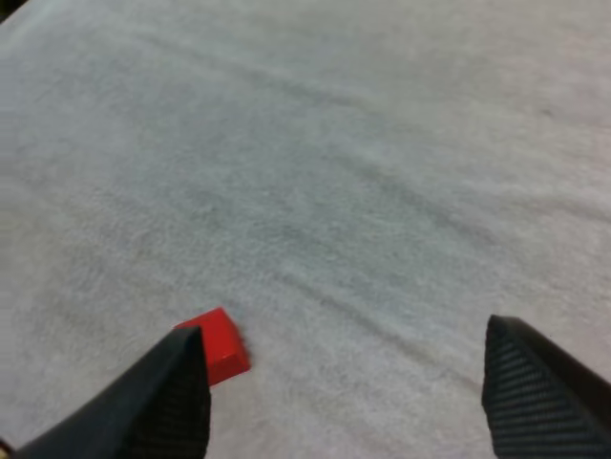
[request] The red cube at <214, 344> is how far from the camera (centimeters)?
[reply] 41.4 cm
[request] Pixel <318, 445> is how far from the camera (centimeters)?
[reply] 39.9 cm
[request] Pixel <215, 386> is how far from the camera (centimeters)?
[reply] 43.3 cm
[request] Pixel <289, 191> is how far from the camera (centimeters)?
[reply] 51.6 cm
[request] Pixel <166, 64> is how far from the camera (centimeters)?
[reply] 63.4 cm
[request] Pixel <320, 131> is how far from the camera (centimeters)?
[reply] 54.7 cm
